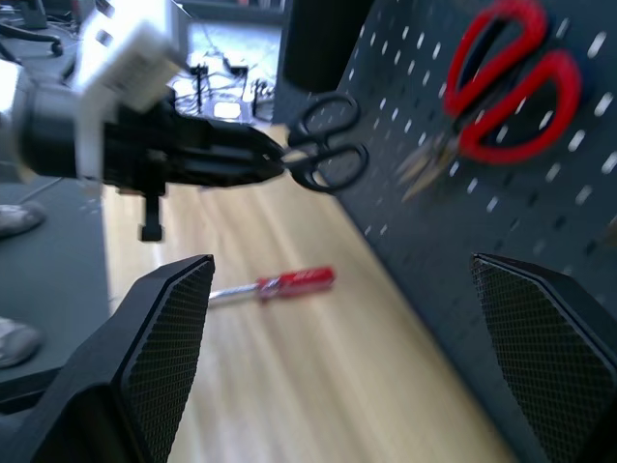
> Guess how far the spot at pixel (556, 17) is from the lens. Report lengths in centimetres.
21 centimetres from the camera.
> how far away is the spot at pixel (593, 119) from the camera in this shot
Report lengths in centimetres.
Looks like 21 centimetres.
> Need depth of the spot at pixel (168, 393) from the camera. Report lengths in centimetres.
The depth is 7 centimetres.
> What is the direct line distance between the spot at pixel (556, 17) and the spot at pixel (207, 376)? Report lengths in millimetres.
It comes to 348 millimetres.
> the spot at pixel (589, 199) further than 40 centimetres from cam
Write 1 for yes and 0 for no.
0
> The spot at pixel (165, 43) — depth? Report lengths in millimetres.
I'd estimate 152 millimetres.
